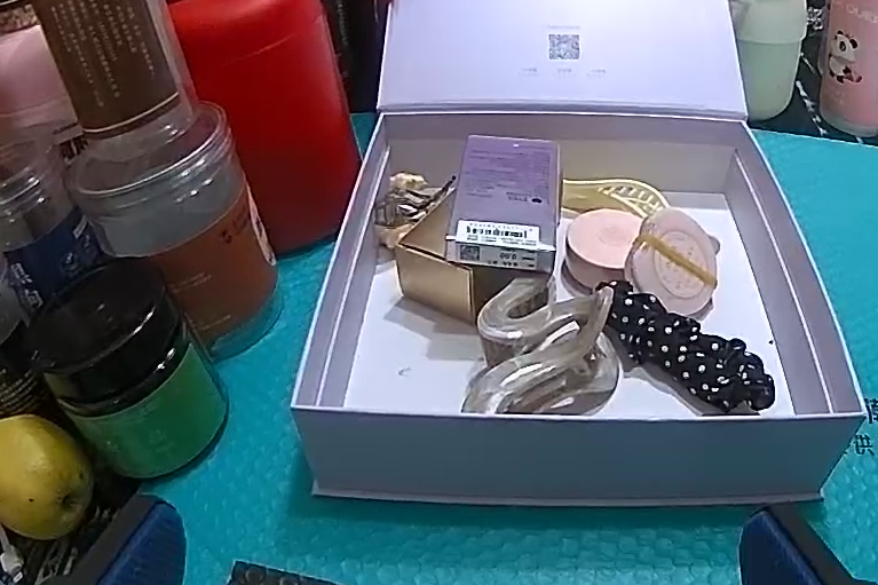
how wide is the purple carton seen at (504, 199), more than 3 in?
no
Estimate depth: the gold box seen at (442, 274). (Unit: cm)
33.7 cm.
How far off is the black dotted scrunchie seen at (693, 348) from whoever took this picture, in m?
Estimated at 0.307 m.
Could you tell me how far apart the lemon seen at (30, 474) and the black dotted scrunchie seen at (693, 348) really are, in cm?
roughly 29.7 cm
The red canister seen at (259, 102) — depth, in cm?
Estimated at 34.0 cm.
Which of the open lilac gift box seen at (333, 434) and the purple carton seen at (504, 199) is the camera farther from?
Looks like the purple carton.
